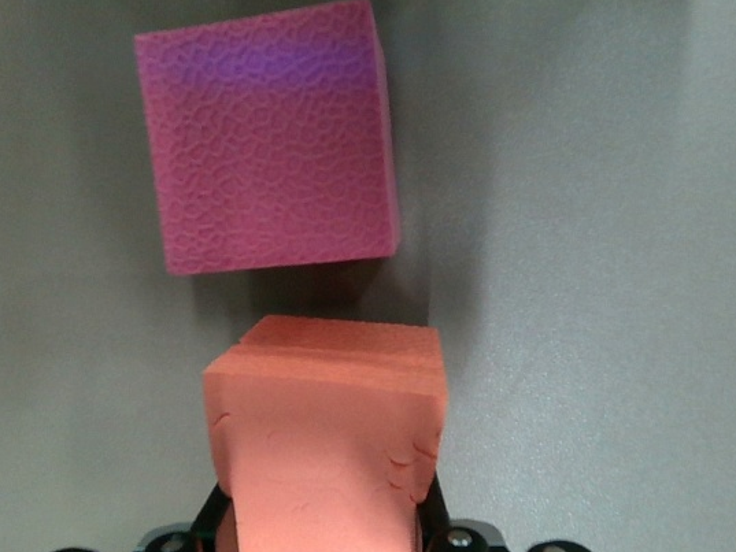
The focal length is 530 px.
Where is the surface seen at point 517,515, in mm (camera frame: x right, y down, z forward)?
(56, 90, 195)

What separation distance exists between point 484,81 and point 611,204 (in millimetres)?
60

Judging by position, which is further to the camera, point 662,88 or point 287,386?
point 662,88

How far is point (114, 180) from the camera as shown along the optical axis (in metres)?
0.197

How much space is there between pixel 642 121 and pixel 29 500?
0.277 metres

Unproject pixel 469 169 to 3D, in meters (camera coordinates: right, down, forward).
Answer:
(0.035, -0.036, 0.183)

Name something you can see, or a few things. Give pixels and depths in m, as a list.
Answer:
- orange foam cube [322, 460]: 0.124 m

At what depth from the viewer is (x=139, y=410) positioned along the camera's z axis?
0.206 metres

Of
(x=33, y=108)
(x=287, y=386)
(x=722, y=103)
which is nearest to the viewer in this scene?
(x=287, y=386)

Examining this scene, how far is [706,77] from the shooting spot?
0.173m

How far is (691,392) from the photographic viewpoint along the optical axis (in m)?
0.183

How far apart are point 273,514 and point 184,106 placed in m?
0.107

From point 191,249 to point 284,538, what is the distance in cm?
7.9

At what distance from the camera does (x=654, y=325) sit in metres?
0.182

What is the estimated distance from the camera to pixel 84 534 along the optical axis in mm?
215

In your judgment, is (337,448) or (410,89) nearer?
(337,448)

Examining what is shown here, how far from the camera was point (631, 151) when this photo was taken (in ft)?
0.582

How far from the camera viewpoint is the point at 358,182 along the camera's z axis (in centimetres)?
13.7
